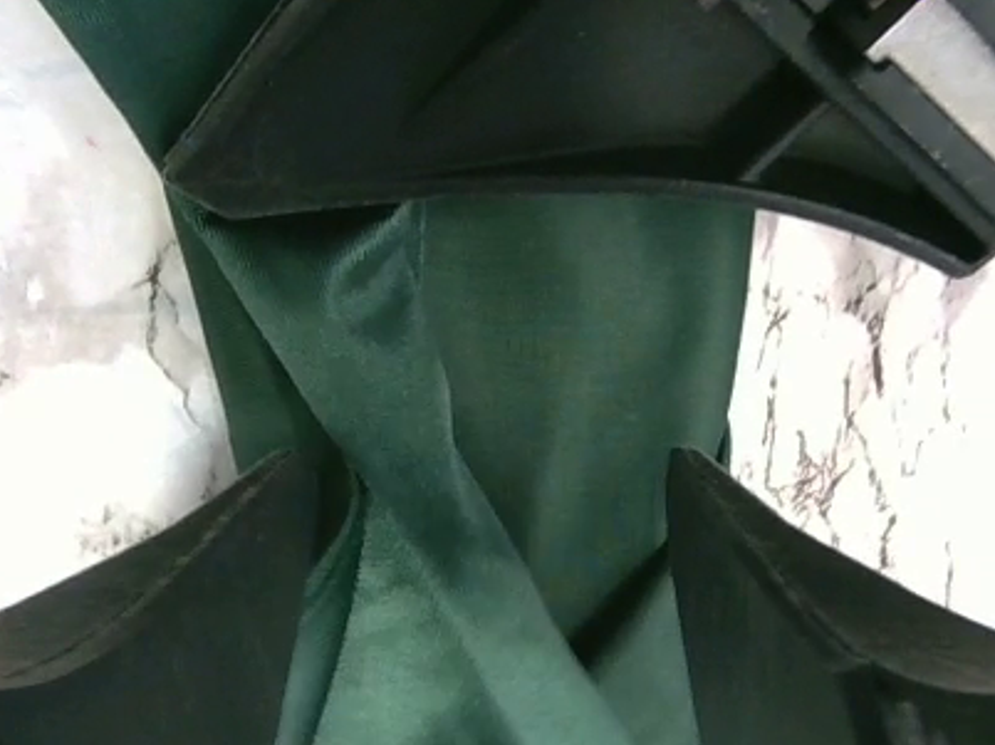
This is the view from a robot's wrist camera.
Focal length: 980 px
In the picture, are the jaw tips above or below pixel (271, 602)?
above
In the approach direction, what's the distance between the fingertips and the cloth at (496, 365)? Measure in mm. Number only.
34
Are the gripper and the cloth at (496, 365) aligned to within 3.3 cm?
yes
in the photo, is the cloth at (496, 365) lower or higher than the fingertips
higher
